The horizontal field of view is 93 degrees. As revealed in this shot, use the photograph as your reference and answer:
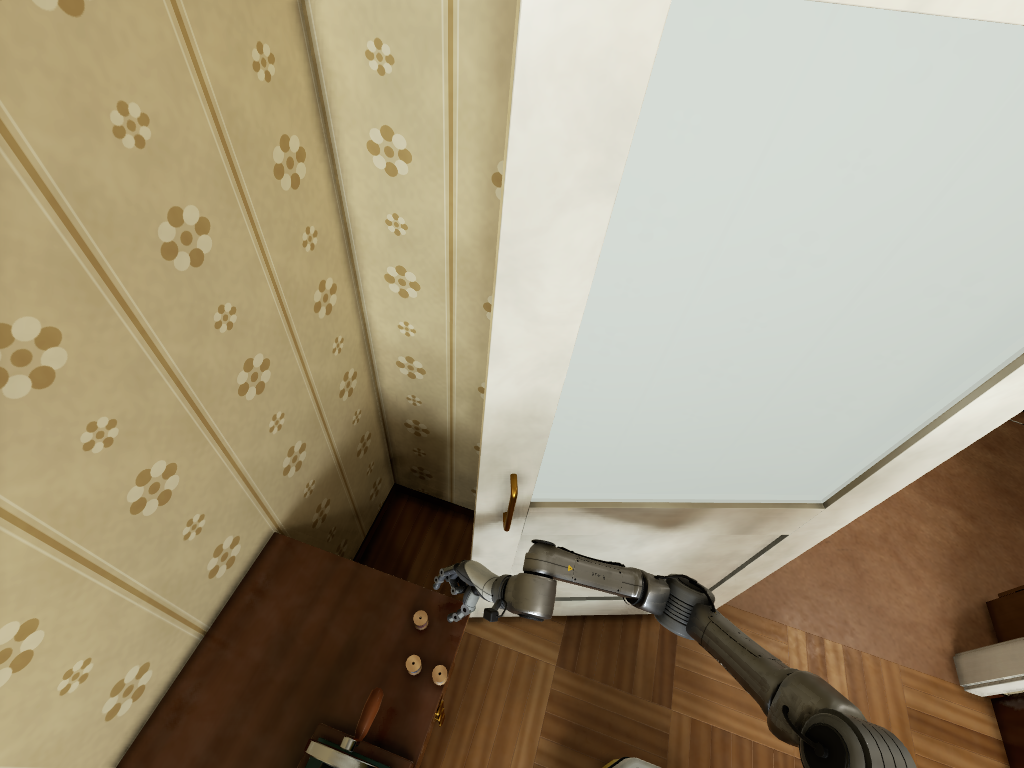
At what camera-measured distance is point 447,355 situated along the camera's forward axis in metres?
1.337

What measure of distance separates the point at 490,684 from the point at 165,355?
1.518 meters

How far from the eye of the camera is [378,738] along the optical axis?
968mm

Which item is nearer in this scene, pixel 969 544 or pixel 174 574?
pixel 174 574

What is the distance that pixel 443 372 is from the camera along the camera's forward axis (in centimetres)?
139.9

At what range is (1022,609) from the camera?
1.894m

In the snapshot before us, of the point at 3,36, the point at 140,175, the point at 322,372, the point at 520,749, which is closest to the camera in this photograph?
the point at 3,36

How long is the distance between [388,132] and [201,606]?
3.414ft

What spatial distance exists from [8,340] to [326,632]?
2.707 feet

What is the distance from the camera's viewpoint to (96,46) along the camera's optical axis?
532 mm

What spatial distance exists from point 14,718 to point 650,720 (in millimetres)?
1686

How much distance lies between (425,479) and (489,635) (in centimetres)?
63.0

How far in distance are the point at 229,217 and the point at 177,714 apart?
3.181 ft

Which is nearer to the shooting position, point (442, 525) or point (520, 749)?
point (520, 749)

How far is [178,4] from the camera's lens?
1.979 ft

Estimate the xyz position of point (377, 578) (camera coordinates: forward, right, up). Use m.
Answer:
(1.161, -0.324, -0.469)

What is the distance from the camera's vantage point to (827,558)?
2106mm

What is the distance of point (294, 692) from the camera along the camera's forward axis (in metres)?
1.002

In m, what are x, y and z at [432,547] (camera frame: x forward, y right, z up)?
(1.971, -0.325, -0.669)

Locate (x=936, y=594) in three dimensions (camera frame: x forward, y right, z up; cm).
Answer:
(205.0, 180.6, -89.6)

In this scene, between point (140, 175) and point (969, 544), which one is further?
point (969, 544)

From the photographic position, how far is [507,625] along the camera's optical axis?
1.813 metres

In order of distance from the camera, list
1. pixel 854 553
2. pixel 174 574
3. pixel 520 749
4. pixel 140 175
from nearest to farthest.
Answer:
pixel 140 175
pixel 174 574
pixel 520 749
pixel 854 553
